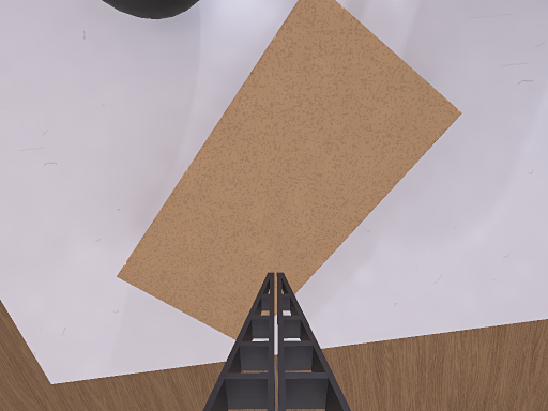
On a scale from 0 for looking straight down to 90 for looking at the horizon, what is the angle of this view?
roughly 24 deg

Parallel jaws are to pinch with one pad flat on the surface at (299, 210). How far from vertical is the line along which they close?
roughly 0 deg

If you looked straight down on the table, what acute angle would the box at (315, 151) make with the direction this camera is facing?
roughly 37 deg

